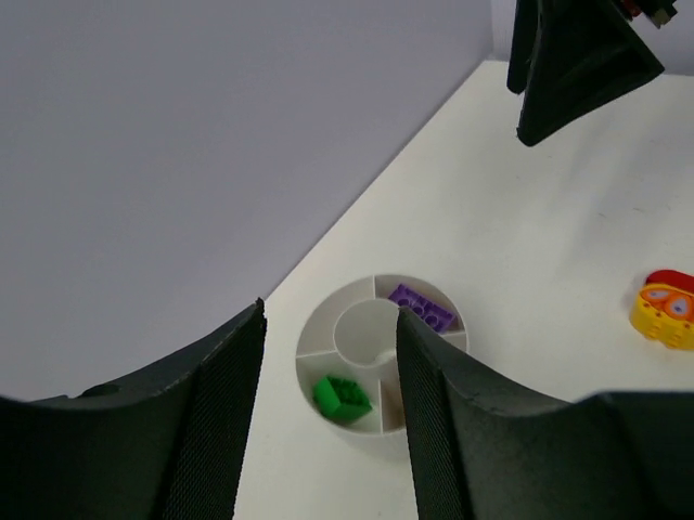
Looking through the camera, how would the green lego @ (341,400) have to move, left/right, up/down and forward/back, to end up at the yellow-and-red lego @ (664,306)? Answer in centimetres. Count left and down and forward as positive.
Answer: [-28.4, -8.0, 0.5]
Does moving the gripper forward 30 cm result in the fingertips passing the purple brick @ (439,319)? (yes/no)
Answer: yes
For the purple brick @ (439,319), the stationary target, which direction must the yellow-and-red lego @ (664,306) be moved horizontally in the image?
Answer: left
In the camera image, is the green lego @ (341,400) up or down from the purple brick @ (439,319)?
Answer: down
